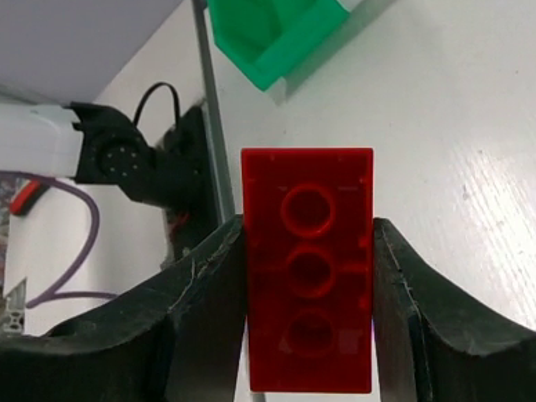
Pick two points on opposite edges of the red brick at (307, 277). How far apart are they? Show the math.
Physical size ≈ 6.0 cm
Edge pixels: (307, 149), (307, 391)
Size in pixels = 391 - 149 = 242 px
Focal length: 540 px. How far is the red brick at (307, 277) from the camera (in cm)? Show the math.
Distance from the camera = focal length · physical size / size in pixels = 540 · 6.0 / 242 = 13.4 cm
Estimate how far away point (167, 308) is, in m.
0.084
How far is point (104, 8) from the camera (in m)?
0.758
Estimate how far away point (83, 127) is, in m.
0.504
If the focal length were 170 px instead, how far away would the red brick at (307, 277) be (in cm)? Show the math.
Distance from the camera = focal length · physical size / size in pixels = 170 · 6.0 / 242 = 4.2 cm
